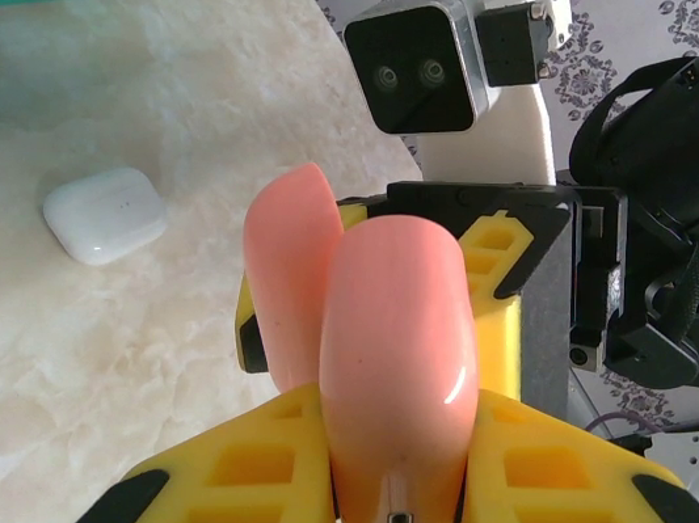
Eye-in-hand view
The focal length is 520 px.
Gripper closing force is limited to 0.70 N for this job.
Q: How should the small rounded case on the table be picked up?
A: Grip it gently by its opposite sides, since its smooth surface could slip.
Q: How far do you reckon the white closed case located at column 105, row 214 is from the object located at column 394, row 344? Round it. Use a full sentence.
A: Between the white closed case located at column 105, row 214 and the object located at column 394, row 344, the distance is 25 centimetres.
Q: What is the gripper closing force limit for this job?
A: The gripper closing force limit is 0.70 N.
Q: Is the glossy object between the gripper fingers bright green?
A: No, the glossy object between the gripper fingers is pink.
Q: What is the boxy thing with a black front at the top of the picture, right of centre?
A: A camera with two lenses
